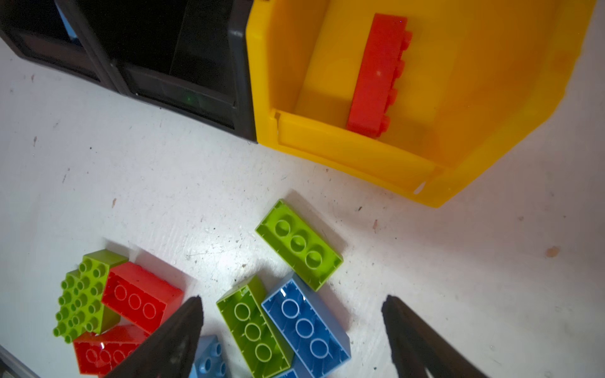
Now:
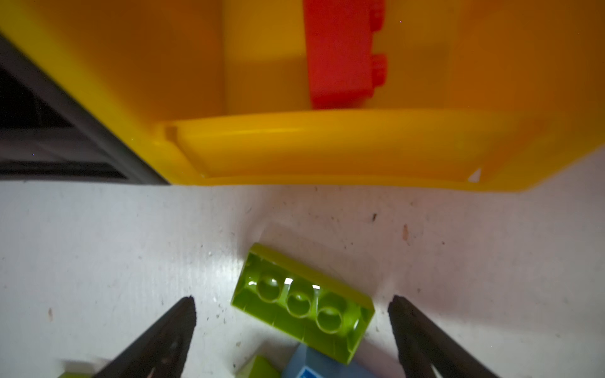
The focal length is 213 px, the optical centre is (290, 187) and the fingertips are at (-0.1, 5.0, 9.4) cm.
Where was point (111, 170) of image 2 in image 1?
[222, 121]
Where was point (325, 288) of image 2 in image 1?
[316, 240]
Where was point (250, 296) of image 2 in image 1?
[267, 231]
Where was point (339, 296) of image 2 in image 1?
[323, 248]
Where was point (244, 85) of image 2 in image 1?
[309, 103]
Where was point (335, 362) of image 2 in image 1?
[308, 287]
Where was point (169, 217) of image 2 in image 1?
[229, 164]
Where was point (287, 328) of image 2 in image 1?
[285, 257]
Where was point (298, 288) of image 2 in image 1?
[300, 235]
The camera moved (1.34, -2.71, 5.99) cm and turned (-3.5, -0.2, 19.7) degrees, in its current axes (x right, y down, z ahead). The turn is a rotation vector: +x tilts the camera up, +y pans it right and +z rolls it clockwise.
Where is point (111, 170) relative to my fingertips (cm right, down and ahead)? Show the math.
In image 1: (222, 121)
Lens distortion: small
Without the rotation = (222, 121) rotated by (3.5, 0.2, -19.7) degrees = (201, 134)
Shift in x = 201 - 111 = 90 px
Pixels from centre = 201 - 290 = -89 px
Depth = (focal length * move right - pixels from centre * move ahead) / shift = (213 * 1.34 - (-89) * 5.99) / 90 = (285.42 - (-533.11)) / 90 = 818.53 / 90 = 9.1 cm
Right of the camera = (x - centre x) * depth / focal length = (111 - 290) * 9.1 / 213 = -7.6 cm
Down from the camera = (y - centre y) * depth / focal length = (170 - 187) * 9.1 / 213 = -0.7 cm
Offset = (right, down, depth) - fingertips = (-7.6, -0.7, 9.1) - (-0.1, 5.0, 9.4) = (-7.5, -5.7, -0.3) cm
Would closing now pinch that exact spot? no
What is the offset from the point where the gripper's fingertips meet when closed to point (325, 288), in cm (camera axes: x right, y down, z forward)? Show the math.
In image 1: (316, 240)
Lens distortion: small
Without the rotation = (316, 240) rotated by (3.5, 0.2, -19.7) degrees = (330, 215)
Shift in y = 215 - 288 = -73 px
Pixels from centre = 215 - 187 = 28 px
Depth = (focal length * move down - pixels from centre * move ahead) / shift = (213 * (-2.71) - 28 * 5.99) / (-73) = (-577.23 - 167.72) / (-73) = -744.95 / (-73) = 10.2 cm
Right of the camera ~ 1.7 cm
Down from the camera ~ 4.5 cm
Offset = (right, down, depth) - fingertips = (1.7, 4.5, 10.2) - (-0.1, 5.0, 9.4) = (1.8, -0.5, 0.8) cm
Would closing now pinch that exact spot? maybe
